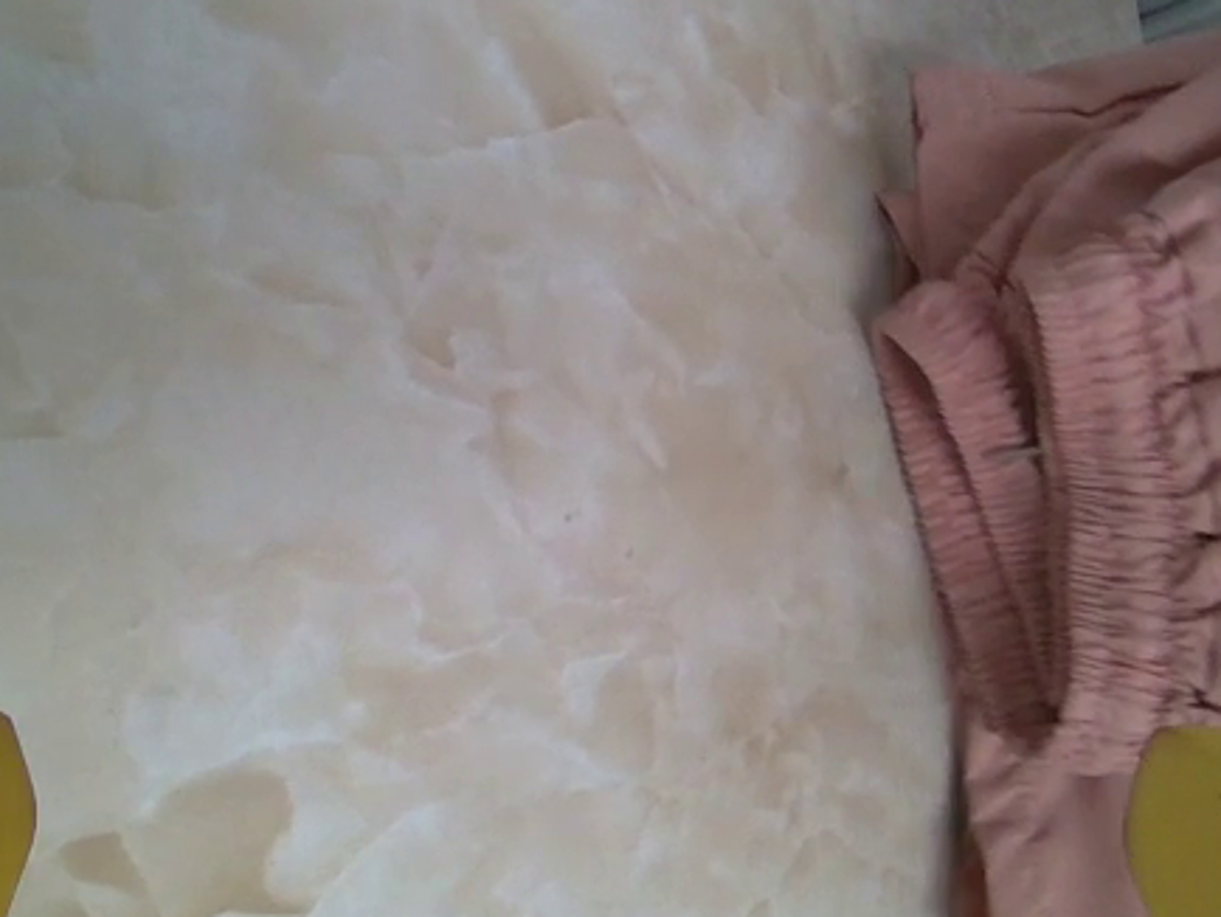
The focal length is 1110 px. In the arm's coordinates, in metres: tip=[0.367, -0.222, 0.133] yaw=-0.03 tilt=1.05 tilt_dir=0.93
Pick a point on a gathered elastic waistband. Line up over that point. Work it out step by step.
Gathered elastic waistband: pixel (1095, 490)
Going straight down, the gripper lands at: (43, 759)
Gap right in the image ~ 0.256 m
Gap up in the image ~ 0.075 m
Image right, in the arm's axes = (cos(yaw), sin(yaw)) = (cos(-0.03), sin(-0.03)) = (1.000, -0.030)
Image up, in the arm's axes = (-sin(yaw), cos(yaw)) = (0.030, 1.000)
Move = gap right * image right + gap up * image up = 0.256 * (1.000, -0.030) + 0.075 * (0.030, 1.000) = (0.258, 0.067) m
Target = tip + move = (0.367, -0.222) + (0.258, 0.067) = (0.625, -0.155) m
Length of the move = sqrt(0.258**2 + 0.067**2) = 0.267 m
Lined up before the move (within 0.02 m)? 0.267 >= 0.02, so no
